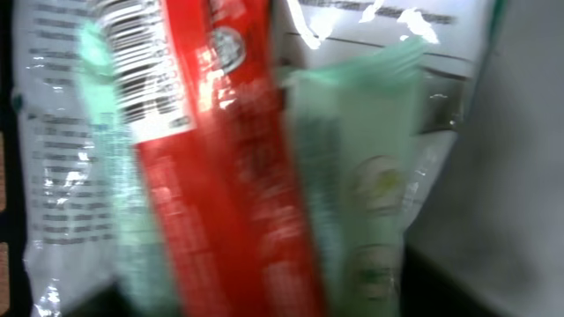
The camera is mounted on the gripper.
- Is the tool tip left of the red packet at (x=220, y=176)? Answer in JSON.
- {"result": false}
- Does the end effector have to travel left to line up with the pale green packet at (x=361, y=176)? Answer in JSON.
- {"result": false}
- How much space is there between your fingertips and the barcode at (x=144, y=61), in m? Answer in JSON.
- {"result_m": 0.071}
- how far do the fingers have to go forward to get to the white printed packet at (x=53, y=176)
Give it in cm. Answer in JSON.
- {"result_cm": 0.6}
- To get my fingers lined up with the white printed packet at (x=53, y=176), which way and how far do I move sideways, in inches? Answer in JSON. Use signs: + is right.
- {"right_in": -2.8}
